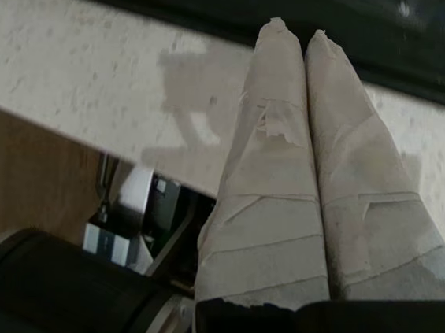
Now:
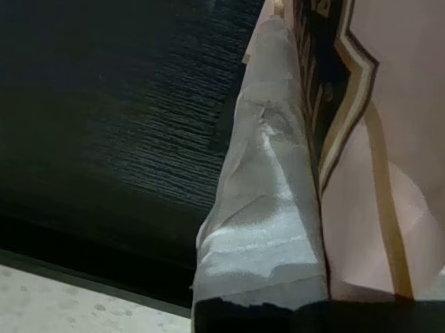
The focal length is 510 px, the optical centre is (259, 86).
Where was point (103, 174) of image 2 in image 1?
out of view
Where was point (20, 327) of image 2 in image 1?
[138, 85]
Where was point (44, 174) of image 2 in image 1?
out of view
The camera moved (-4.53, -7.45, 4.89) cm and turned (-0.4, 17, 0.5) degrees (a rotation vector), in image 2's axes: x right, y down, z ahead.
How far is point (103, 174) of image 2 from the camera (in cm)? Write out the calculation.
Same point in image 1: out of view, so can't triangulate
Estimated depth ≈ 13.0 cm
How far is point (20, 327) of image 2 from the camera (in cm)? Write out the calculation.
Same point in image 1: (138, 85)
Lens distortion: small
Without the rotation = (138, 85) rotated by (0.4, -17, -0.5) degrees = (-40, 83)
Disparity in y = 83 − 327 = -244 px
Pixels from centre = 83 − 86 = -3 px
Depth = (focal length × move down − pixels from centre × move ahead) / disparity = (510 × (-7.45) − (-3) × 4.89) / (-244) = (-3799.5 − (-14.67)) / (-244) = -3784.83 / (-244) = 15.5 cm
